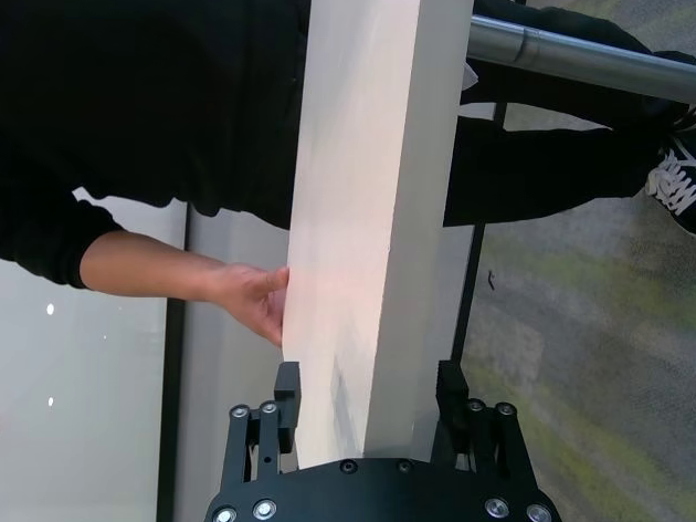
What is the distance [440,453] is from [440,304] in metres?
0.577

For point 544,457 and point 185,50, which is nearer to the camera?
point 185,50

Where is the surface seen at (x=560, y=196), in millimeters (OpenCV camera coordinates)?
(381, -116, 779)

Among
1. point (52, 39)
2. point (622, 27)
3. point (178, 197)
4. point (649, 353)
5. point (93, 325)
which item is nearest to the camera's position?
point (52, 39)

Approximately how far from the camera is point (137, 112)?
1.649ft

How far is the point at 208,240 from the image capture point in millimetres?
1343

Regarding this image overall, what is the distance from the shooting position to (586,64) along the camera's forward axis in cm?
33.0

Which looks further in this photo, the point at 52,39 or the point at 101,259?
the point at 101,259

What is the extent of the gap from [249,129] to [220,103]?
0.159ft

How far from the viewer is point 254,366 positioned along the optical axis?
1.458 meters

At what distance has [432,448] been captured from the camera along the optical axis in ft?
5.560

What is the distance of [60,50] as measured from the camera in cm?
44.5

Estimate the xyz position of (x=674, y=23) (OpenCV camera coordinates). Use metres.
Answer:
(0.677, -0.492, 0.911)

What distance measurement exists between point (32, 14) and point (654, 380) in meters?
1.147

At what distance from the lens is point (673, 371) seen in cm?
84.2

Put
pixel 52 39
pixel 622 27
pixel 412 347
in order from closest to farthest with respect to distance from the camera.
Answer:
1. pixel 412 347
2. pixel 52 39
3. pixel 622 27

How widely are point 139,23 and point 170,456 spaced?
1378mm

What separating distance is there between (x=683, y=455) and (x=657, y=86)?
78.2 centimetres

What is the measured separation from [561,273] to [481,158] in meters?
0.574

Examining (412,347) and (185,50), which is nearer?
(412,347)

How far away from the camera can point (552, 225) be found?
1.201 metres

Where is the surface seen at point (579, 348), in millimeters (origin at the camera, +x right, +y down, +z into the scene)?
(572, 217, 1070)

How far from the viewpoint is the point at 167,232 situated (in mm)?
1289
